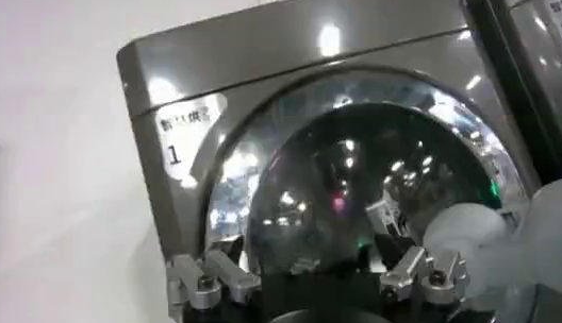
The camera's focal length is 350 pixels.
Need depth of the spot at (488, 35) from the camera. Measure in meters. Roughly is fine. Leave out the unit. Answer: 0.73
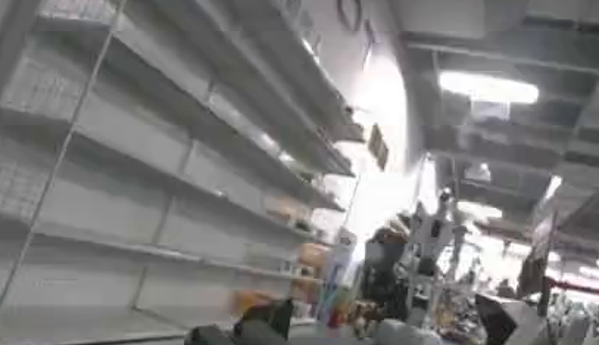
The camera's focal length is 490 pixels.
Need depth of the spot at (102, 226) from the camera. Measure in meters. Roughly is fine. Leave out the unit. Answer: 2.18
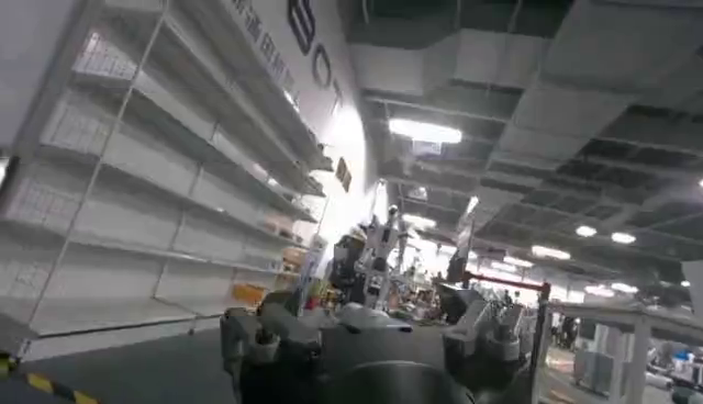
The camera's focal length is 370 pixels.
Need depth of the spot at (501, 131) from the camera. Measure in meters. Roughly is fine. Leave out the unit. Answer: 6.38
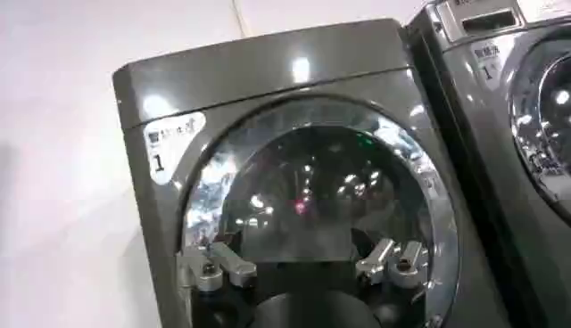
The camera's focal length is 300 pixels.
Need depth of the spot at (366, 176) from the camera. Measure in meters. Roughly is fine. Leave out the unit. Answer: 0.62
